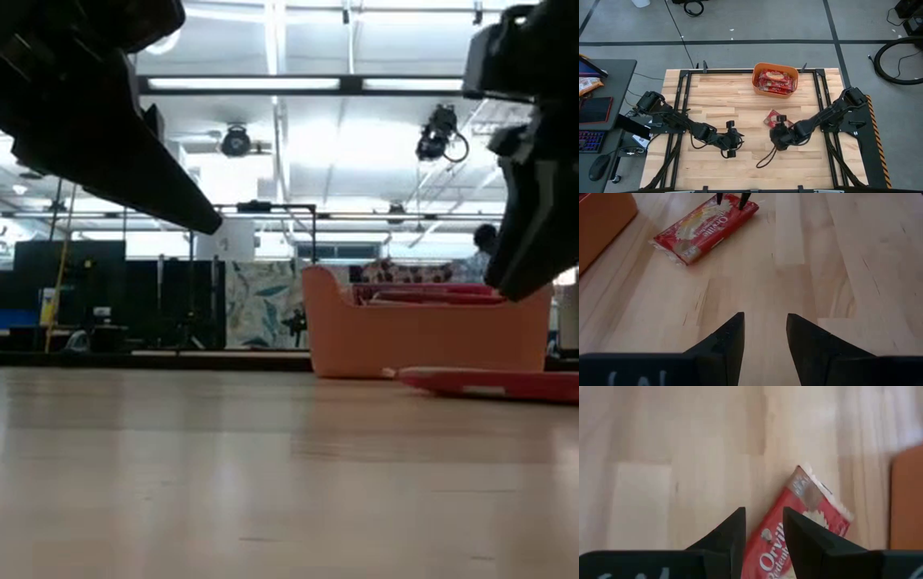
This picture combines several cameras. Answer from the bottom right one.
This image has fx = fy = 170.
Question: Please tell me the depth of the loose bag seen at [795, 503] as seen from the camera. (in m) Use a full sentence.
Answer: The distance from the camera to the loose bag seen at [795, 503] is 0.183 m.

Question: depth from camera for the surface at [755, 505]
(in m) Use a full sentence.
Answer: The range from the camera to the surface at [755, 505] is 0.185 m.

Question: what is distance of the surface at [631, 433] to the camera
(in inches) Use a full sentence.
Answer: Along the camera's viewing axis, the surface at [631, 433] is 5.8 in out.

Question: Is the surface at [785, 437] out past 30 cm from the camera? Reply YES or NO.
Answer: NO

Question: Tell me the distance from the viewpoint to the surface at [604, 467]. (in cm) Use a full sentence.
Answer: The camera is separated from the surface at [604, 467] by 13.8 cm.

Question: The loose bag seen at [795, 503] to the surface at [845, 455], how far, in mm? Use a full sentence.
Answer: The segment joining the loose bag seen at [795, 503] and the surface at [845, 455] has a length of 123 mm.

